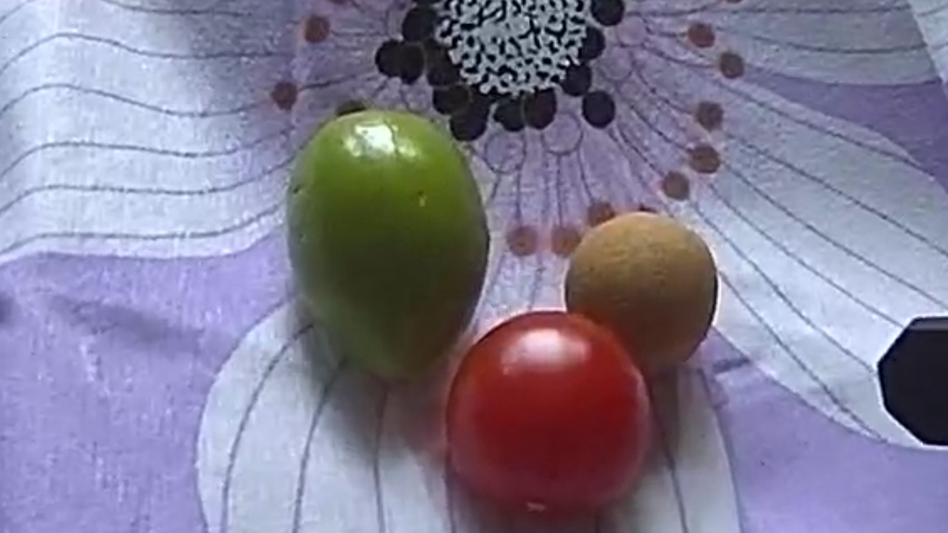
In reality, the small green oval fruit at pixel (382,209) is 1.3 inches wide.
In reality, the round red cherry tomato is 1.2 inches wide.
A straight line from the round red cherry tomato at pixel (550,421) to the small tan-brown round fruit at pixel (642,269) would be 1.3 inches long.
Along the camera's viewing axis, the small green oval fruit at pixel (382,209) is 6.2 inches out.
